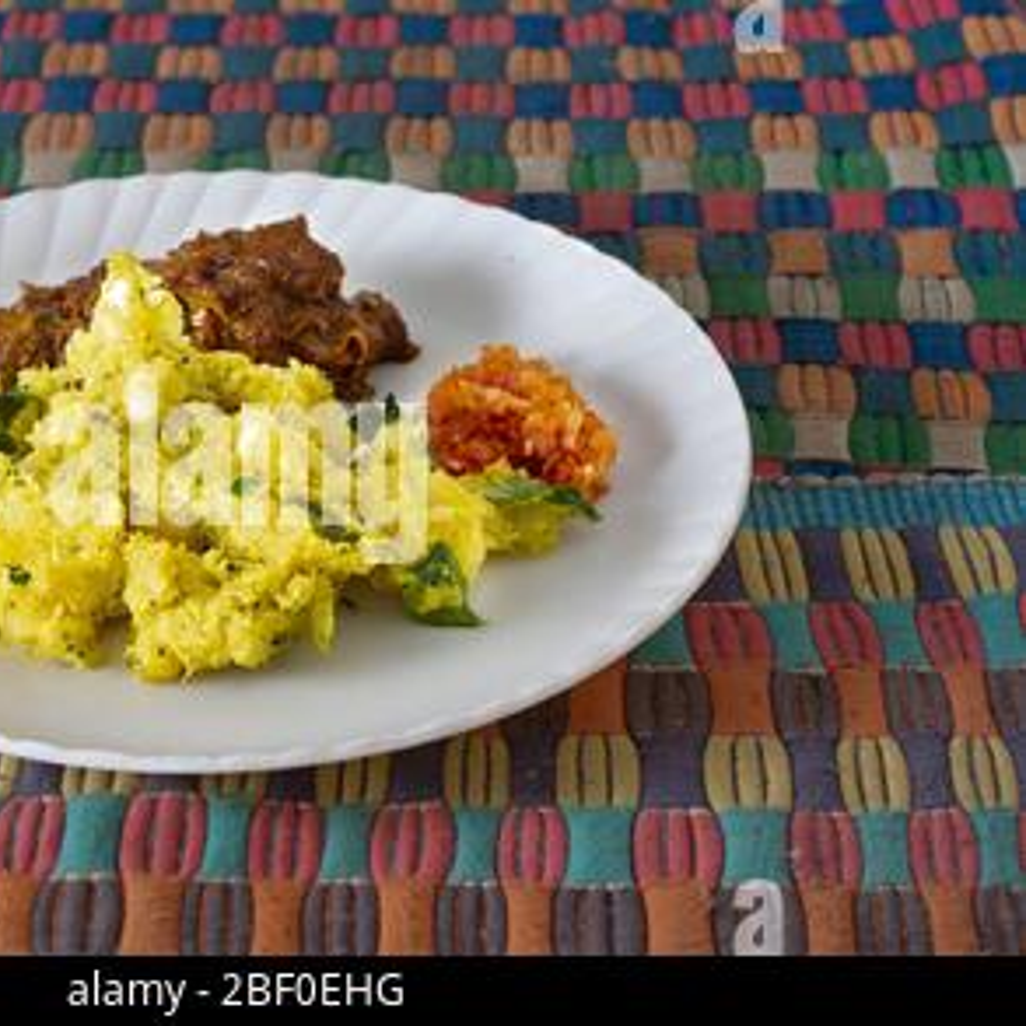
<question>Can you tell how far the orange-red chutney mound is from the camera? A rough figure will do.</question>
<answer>It's about 805 millimeters away.</answer>
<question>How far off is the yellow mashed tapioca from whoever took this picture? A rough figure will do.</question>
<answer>I'd estimate 759 millimeters.</answer>
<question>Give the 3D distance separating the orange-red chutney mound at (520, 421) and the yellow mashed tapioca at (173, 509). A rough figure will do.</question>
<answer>About 101 millimeters, straight-line.</answer>
